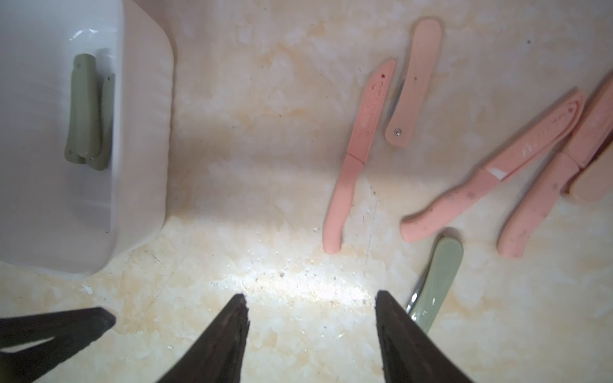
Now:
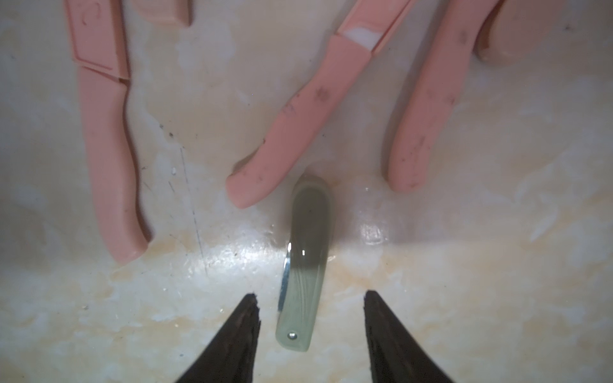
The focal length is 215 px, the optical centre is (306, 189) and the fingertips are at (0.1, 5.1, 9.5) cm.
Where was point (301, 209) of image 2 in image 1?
[442, 252]
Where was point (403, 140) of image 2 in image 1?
[512, 229]
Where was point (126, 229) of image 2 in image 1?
[336, 237]
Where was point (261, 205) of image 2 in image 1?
[415, 243]
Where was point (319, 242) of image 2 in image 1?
[446, 275]
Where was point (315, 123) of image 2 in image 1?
[462, 208]
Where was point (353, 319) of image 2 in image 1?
[452, 337]
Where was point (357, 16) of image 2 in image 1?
[496, 163]
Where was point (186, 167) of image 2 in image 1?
[376, 211]
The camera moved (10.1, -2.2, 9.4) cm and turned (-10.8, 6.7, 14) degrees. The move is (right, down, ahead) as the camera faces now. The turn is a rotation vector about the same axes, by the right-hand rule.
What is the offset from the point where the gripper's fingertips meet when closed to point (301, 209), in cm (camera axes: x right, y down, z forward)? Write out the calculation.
Same point in image 1: (442, 252)
Lens distortion: small
Without the rotation = (442, 252) rotated by (10.8, -6.7, -14) degrees = (412, 179)
Parallax in x = 412 - 301 = 111 px
Pixels from centre = 412 - 306 = 106 px
Depth = (focal length × move right - pixels from centre × move ahead) / parallax = (215 × 10.1 - 106 × 9.4) / 111 = (2171.5 - 996.4) / 111 = 1175.1 / 111 = 10.6 cm
Right of the camera = (x - centre x) × depth / focal length = (301 - 306) × 10.6 / 215 = -0.2 cm
Down from the camera = (y - centre y) × depth / focal length = (209 - 189) × 10.6 / 215 = 1.0 cm
Offset = (right, down, depth) - fingertips = (-0.2, 1.0, 10.6) - (0.1, 5.1, 9.5) = (-0.3, -4.1, 1.1) cm
Between the fingers? no
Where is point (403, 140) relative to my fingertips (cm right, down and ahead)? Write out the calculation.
Same point in image 1: (512, 229)
Lens distortion: small
Without the rotation = (512, 229) rotated by (10.8, -6.7, -14) degrees = (468, 143)
Parallax in x = 468 - 403 = 65 px
Pixels from centre = 468 - 306 = 162 px
Depth = (focal length × move right - pixels from centre × move ahead) / parallax = (215 × 10.1 - 162 × 9.4) / 65 = (2171.5 - 1522.8) / 65 = 648.7 / 65 = 10.0 cm
Right of the camera ≈ 4.5 cm
Down from the camera ≈ -2.1 cm
Offset = (right, down, depth) - fingertips = (4.5, -2.1, 10.0) - (0.1, 5.1, 9.5) = (4.4, -7.2, 0.5) cm
Between the fingers? no
